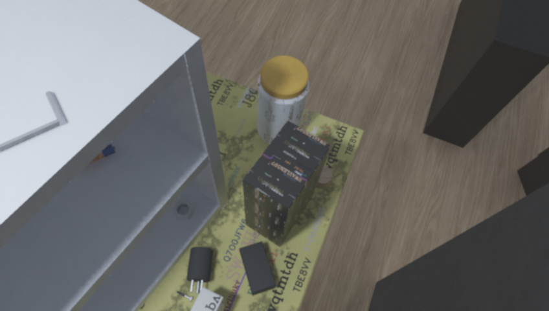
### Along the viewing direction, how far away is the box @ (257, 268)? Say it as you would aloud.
five hundred thirty-three millimetres

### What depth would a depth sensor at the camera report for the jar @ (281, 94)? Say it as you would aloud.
five hundred nineteen millimetres

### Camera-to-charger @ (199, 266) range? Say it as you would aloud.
five hundred twenty-five millimetres

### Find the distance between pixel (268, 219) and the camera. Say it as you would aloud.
four hundred ninety-four millimetres

